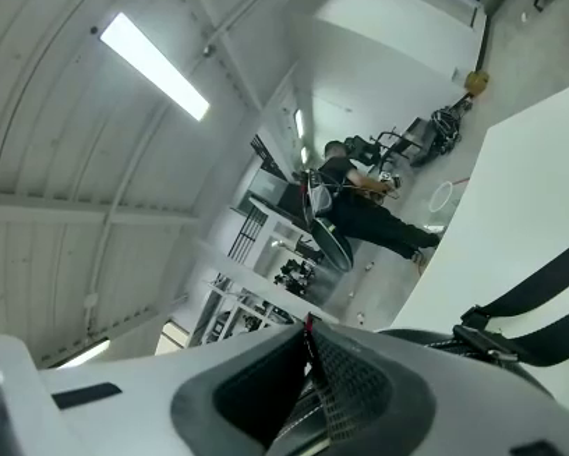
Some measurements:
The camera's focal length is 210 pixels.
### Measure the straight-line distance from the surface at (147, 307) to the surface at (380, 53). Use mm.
Approximately 5021 mm.

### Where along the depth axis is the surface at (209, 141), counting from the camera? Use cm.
Depth: 263.1 cm.

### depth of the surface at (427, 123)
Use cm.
Depth: 255.8 cm.

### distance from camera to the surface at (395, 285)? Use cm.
187.7 cm from the camera.

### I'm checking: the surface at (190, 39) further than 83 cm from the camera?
Yes

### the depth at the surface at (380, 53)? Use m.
The camera is 1.994 m from the surface at (380, 53).

